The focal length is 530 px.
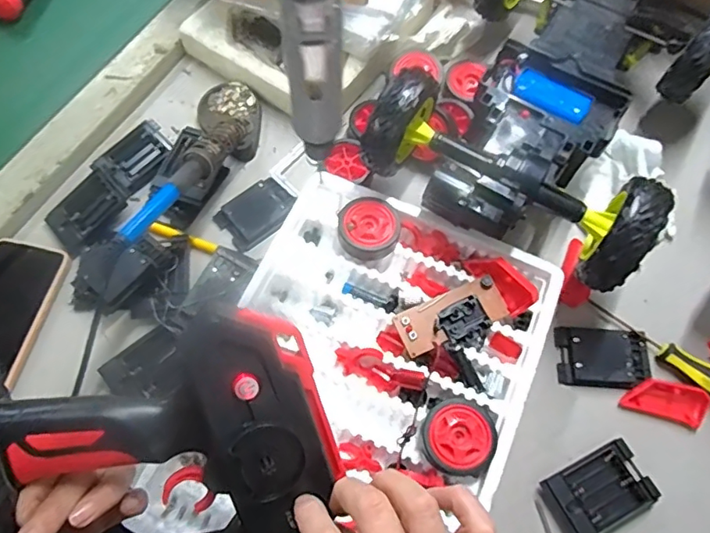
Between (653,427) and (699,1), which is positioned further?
(699,1)

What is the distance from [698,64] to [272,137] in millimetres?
419

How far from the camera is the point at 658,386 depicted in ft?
1.54

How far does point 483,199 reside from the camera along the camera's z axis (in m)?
0.43

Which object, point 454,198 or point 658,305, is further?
point 658,305

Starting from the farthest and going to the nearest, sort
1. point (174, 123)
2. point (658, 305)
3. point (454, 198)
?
1. point (174, 123)
2. point (658, 305)
3. point (454, 198)

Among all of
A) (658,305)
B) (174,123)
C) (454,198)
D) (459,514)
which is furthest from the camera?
(174,123)

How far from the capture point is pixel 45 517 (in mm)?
256

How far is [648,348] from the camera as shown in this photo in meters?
0.50

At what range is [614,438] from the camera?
45.2 centimetres

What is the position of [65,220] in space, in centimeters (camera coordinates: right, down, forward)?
(-29.1, -4.5, 51.9)

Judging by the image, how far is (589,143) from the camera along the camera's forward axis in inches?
18.38

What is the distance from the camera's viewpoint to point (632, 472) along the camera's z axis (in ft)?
1.46

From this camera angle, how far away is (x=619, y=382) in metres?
0.47

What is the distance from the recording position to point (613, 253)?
1.341ft

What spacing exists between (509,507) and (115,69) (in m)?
0.59

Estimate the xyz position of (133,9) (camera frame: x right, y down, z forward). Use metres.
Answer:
(-0.266, -0.307, 0.629)

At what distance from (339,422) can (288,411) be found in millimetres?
165

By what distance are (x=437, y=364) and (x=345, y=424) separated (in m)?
0.09

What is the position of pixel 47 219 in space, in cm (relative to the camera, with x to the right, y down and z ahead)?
(-31.1, -4.6, 52.1)

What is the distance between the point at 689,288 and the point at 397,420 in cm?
31.4

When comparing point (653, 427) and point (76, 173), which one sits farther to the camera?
point (76, 173)

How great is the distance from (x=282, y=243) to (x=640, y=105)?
0.43 m
